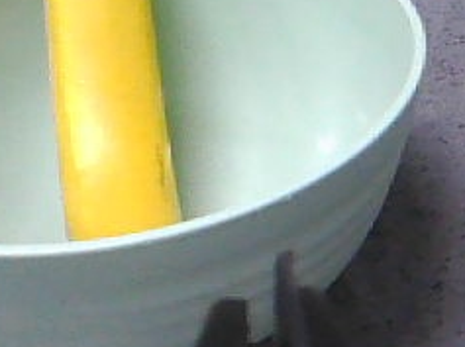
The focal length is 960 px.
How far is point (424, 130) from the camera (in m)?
0.424
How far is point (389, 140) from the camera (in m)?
0.259
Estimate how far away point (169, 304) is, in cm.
24.0
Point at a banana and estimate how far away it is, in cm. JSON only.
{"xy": [120, 187], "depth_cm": 31.9}
